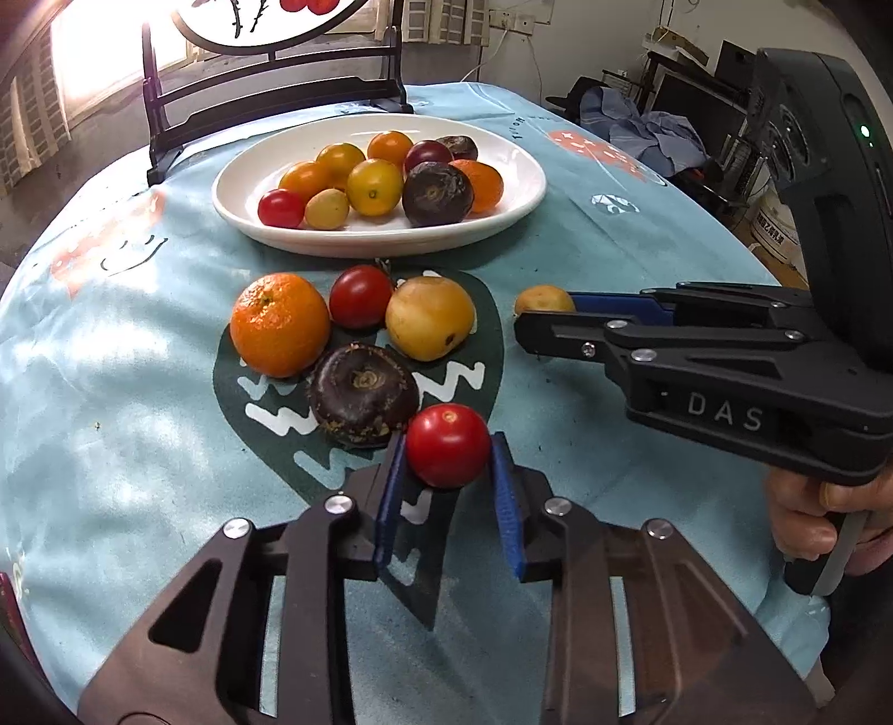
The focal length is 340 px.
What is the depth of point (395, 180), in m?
0.192
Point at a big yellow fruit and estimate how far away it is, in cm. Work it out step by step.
Location: (429, 318)
Edge pixels: (394, 343), (463, 288)
Span in the image = sqrt((463 - 394)^2 + (343 - 288)^2) = 88 px
Real span ≈ 3.8 cm
Distance = focal length * real span / span in the image = 340 * 3.8 / 88 = 14.7 cm
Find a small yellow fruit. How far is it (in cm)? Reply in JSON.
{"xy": [544, 298], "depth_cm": 14.1}
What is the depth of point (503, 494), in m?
0.092
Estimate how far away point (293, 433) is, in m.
0.129
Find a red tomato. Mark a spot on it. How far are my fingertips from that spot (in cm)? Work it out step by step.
Where the fingertips would meet: at (446, 443), depth ≈ 13.1 cm
Red tomato: at (447, 439), depth ≈ 10.9 cm
Forward = object depth - fingertip depth = 10.9 - 13.1 = -2.2 cm
Right of the fingertips ≈ 0.1 cm
Down from the fingertips ≈ -0.7 cm
Straight-line distance = sqrt(forward^2 + right^2 + down^2) = sqrt((-2.2)^2 + 0.1^2 + (-0.7)^2) = 2.3 cm
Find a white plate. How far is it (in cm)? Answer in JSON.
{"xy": [255, 172], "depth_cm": 22.9}
